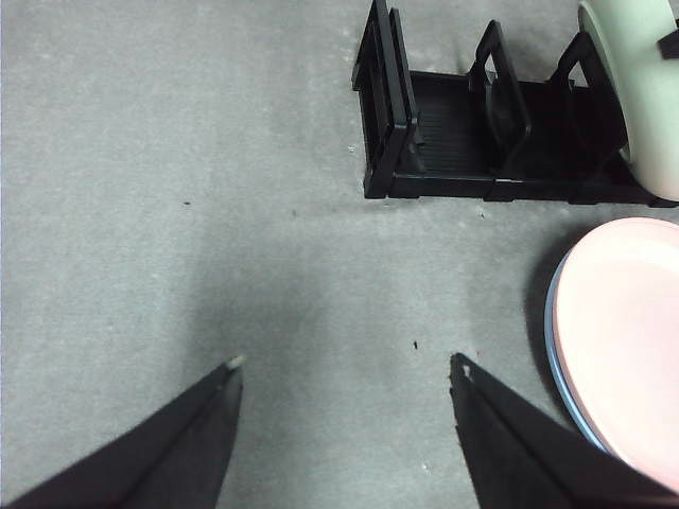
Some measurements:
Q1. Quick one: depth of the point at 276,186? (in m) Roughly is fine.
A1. 0.35 m.

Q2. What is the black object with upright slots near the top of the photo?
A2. It is a rack that looks made for holding dishes.

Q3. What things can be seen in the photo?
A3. There is a dish rack with a plate in it, two stacked plates, a flat surface and the two fingers of a gripper.

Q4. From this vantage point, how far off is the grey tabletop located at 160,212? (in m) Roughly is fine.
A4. 0.32 m.

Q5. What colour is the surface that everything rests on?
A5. The surface is grey.

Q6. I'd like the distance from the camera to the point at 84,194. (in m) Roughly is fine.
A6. 0.32 m.

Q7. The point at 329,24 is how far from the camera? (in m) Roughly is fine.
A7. 0.43 m.

